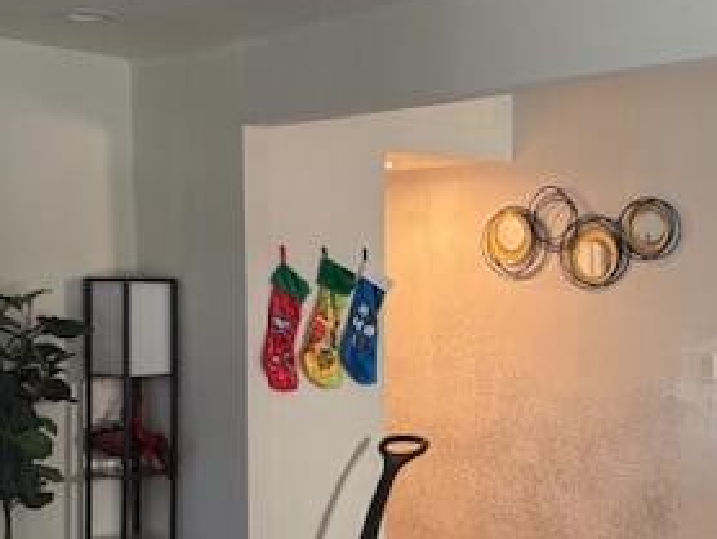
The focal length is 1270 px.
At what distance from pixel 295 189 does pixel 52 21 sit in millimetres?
1059

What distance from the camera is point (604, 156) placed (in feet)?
18.0

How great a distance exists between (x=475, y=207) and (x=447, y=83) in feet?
7.27

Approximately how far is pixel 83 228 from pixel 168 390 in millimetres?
689

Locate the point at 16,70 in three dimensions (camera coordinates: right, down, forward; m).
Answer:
(-1.22, -0.70, 4.56)

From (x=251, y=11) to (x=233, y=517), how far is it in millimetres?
1791

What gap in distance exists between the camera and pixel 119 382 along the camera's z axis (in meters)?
4.79

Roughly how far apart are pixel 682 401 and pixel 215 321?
6.51 feet

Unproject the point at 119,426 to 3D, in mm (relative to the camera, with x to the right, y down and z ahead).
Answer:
(-894, 589, 4690)

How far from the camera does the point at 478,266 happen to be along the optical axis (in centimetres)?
596

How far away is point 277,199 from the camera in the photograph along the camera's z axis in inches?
183

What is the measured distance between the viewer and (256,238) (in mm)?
4562

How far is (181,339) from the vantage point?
474cm

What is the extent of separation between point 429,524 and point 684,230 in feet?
6.46

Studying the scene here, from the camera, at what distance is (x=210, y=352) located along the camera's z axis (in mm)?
4640

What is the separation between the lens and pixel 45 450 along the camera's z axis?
4.14 m

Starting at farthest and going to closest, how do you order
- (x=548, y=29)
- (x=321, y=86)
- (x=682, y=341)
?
(x=682, y=341)
(x=321, y=86)
(x=548, y=29)

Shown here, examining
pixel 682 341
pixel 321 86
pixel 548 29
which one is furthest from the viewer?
pixel 682 341

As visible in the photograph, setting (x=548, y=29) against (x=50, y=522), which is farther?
(x=50, y=522)

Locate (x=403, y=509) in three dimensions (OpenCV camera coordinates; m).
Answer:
(0.23, 1.20, 6.28)

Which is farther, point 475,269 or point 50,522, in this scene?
point 475,269

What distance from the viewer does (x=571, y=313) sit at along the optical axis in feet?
18.4
